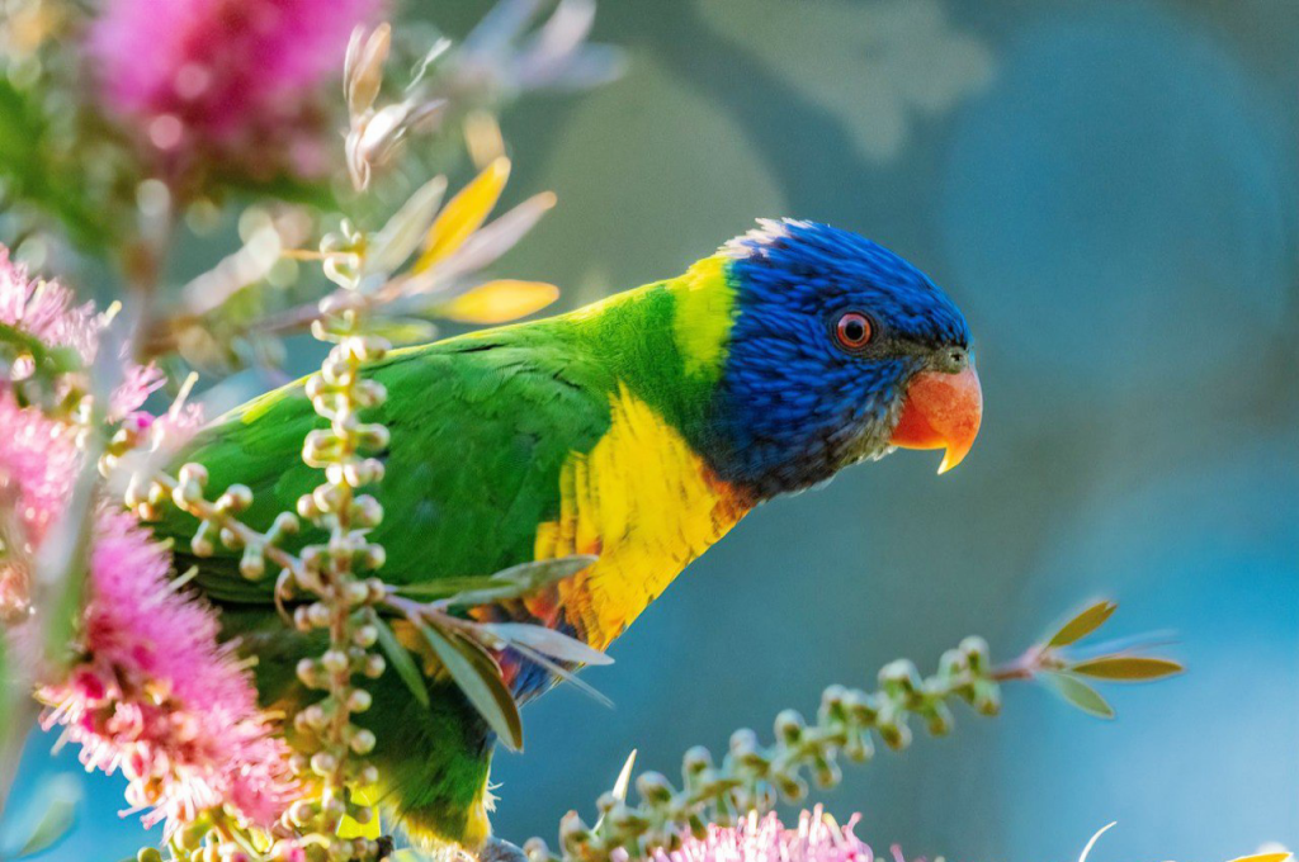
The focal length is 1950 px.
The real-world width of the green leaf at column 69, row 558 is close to 0.4 inches.
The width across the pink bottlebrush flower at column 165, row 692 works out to 1.6 inches.
